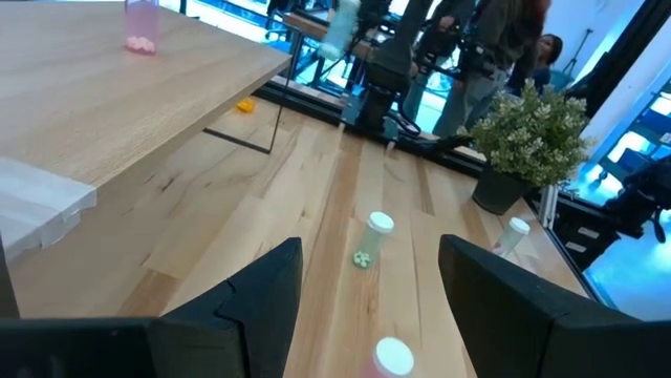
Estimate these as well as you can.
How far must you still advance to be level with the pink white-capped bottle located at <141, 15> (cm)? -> The fingertips would draw level with the pink white-capped bottle located at <141, 15> after a forward move of 19.0 cm.
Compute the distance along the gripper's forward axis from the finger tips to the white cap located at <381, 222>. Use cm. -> The forward offset of the white cap located at <381, 222> from the gripper's fingertips along the gripper's axis is 22.4 cm.
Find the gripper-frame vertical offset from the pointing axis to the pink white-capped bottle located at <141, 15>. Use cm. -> The up/down offset of the pink white-capped bottle located at <141, 15> from the tool axis, in the gripper's own frame, is 9.5 cm up.
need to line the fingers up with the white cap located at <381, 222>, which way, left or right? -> For alignment with the white cap located at <381, 222>, the direction of travel is right.
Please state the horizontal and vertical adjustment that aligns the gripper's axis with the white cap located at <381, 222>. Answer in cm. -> The sideways and vertical offset from the gripper's axis to the white cap located at <381, 222> is 3.2 cm right and 9.3 cm down.
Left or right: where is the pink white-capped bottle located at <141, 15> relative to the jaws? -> In the photo, the pink white-capped bottle located at <141, 15> is found to the left of the gripper.
